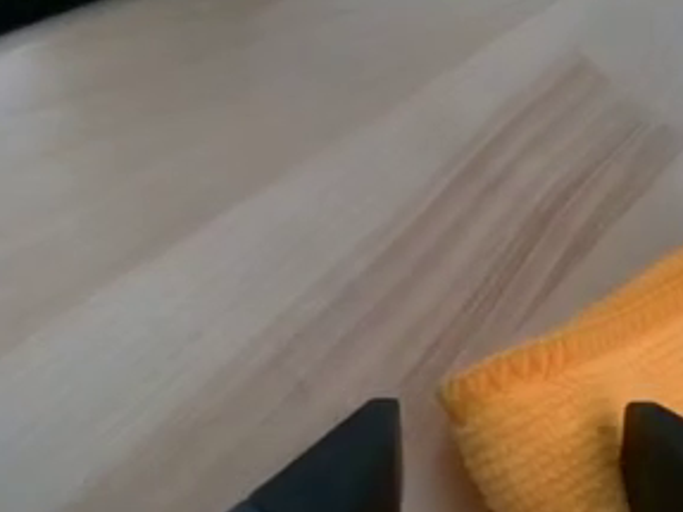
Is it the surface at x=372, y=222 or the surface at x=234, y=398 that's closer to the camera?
the surface at x=234, y=398
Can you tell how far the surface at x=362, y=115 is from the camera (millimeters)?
149 millimetres
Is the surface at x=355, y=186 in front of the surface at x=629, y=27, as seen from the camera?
yes
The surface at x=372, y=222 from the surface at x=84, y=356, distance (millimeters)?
52 millimetres
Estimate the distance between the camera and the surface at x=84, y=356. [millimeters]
107 millimetres
